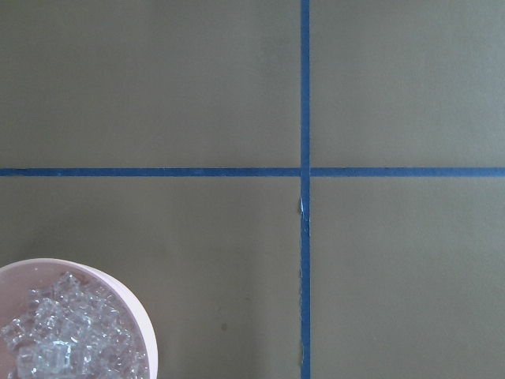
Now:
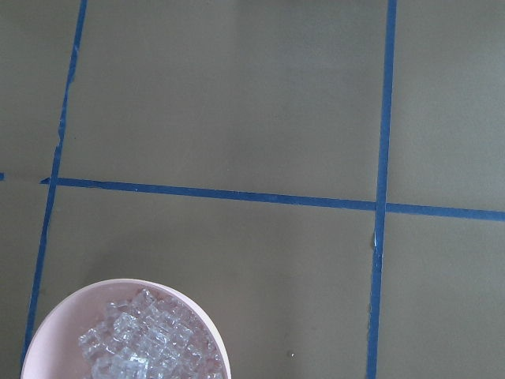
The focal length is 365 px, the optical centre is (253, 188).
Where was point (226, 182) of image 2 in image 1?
[151, 160]
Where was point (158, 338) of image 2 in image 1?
[82, 321]
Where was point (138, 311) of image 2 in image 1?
[61, 295]
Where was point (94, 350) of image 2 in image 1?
[18, 340]
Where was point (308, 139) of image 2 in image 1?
[231, 110]
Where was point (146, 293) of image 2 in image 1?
[69, 276]
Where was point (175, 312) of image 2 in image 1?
[100, 293]
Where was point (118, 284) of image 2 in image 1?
[32, 266]
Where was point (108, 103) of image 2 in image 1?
[26, 88]
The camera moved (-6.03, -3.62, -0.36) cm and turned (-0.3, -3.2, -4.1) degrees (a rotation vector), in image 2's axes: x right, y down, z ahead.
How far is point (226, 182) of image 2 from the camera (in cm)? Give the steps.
In image 1: (151, 160)
Lens distortion: small
With the camera's turn undone = (151, 160) rotated by (0.3, 3.2, 4.1) degrees = (175, 152)
Disparity in x = 175 − 226 = -51 px
Pixels from centre = 175 − 253 = -78 px
Depth = (focal length × move right − pixels from centre × move ahead) / disparity = (365 × (-6.03) − (-78) × (-0.36)) / (-51) = (-2200.95 − 28.08) / (-51) = -2229.03 / (-51) = 43.7 cm
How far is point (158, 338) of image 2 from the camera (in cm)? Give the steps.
In image 1: (82, 321)
Lens distortion: small
With the camera's turn undone = (82, 321) rotated by (0.3, 3.2, 4.1) degrees = (98, 304)
Disparity in x = 98 − 158 = -60 px
Pixels from centre = 98 − 253 = -155 px
Depth = (focal length × move right − pixels from centre × move ahead) / disparity = (365 × (-6.03) − (-155) × (-0.36)) / (-60) = (-2200.95 − 55.8) / (-60) = -2256.75 / (-60) = 37.6 cm
